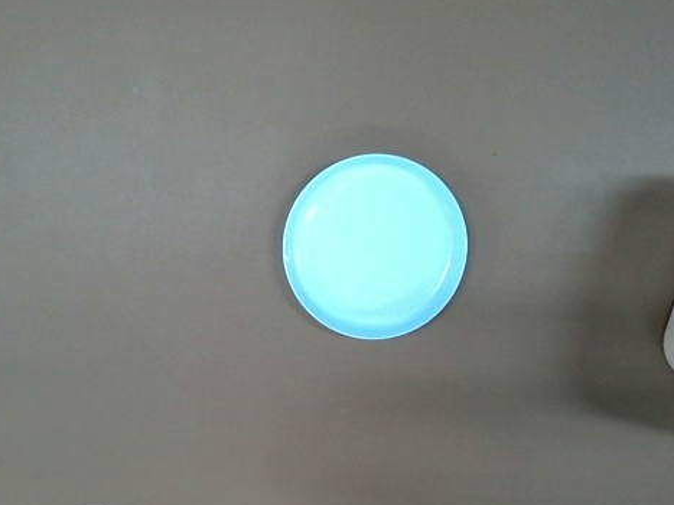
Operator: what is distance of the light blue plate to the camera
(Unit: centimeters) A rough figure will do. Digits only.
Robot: 57
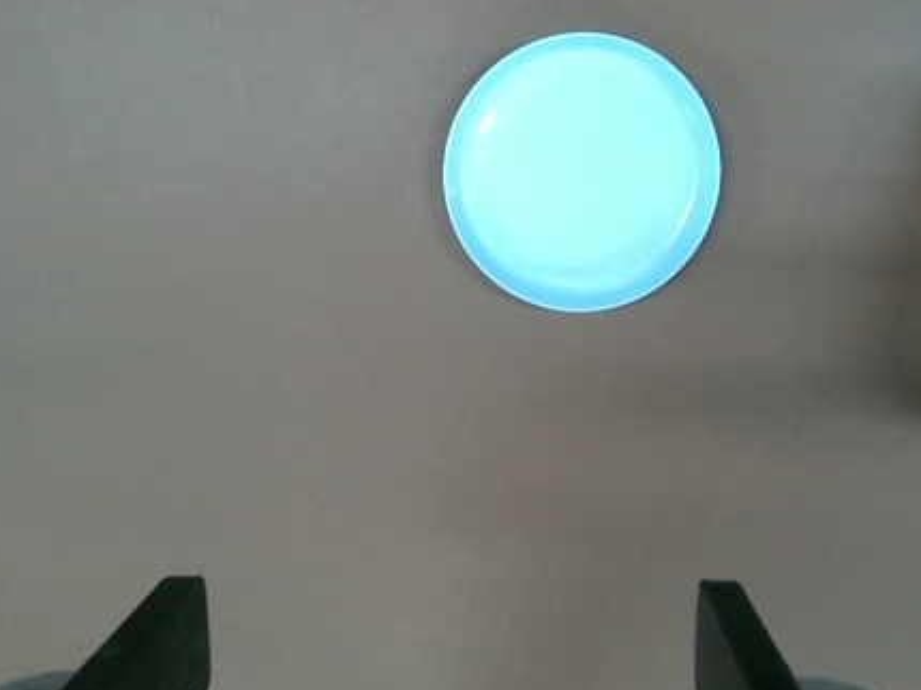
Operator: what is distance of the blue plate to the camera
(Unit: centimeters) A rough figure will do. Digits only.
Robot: 57
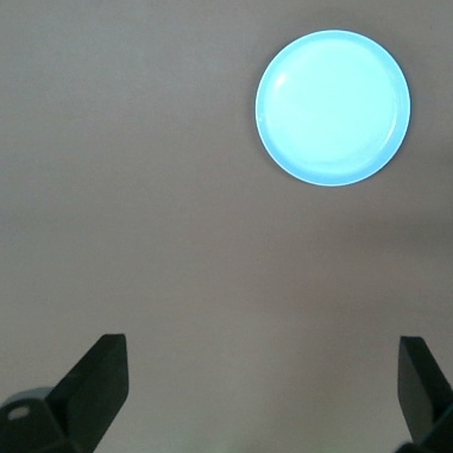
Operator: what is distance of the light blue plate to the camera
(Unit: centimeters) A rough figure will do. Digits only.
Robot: 56
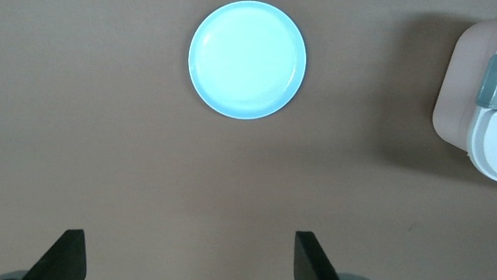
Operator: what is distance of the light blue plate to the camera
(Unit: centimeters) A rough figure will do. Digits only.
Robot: 57
